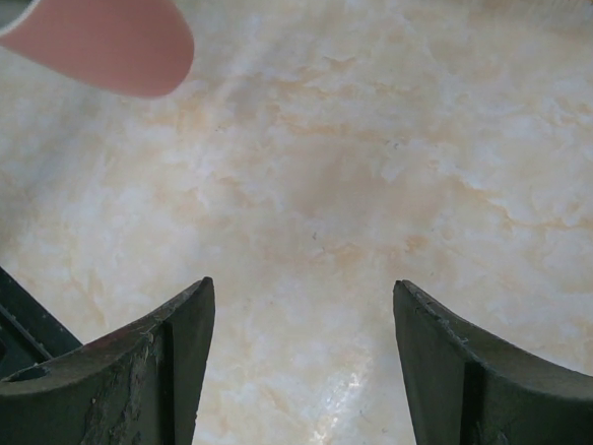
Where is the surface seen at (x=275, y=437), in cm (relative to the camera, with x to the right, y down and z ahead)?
(-1.4, 14.8, 29.9)

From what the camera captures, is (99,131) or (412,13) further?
(99,131)

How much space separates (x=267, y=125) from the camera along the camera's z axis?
35.7cm

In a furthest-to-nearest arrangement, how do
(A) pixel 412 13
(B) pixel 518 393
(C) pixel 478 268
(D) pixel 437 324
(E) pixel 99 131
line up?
1. (E) pixel 99 131
2. (A) pixel 412 13
3. (C) pixel 478 268
4. (D) pixel 437 324
5. (B) pixel 518 393

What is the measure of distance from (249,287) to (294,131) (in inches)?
4.95

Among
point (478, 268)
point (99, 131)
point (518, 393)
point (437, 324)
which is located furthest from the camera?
point (99, 131)

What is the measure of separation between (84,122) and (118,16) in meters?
0.221

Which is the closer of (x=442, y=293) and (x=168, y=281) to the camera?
(x=442, y=293)

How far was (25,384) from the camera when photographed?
6.5 centimetres

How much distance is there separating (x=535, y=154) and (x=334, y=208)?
14.0 centimetres

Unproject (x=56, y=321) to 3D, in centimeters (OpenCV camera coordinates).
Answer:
(-20.9, 8.7, 38.8)

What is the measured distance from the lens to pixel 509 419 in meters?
0.063

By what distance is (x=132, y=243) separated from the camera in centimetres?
37.6

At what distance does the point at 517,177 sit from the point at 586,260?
67mm

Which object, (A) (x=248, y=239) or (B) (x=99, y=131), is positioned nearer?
(A) (x=248, y=239)

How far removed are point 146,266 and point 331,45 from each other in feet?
0.771

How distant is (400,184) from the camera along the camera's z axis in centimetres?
31.0

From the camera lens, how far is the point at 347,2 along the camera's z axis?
1.177ft

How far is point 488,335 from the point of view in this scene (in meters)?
0.096

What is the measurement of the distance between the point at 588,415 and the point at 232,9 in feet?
1.380

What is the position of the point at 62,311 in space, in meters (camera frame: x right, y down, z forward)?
(-0.202, 0.077, 0.385)

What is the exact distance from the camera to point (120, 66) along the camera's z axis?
254 mm

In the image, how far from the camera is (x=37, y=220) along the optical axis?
0.418 meters
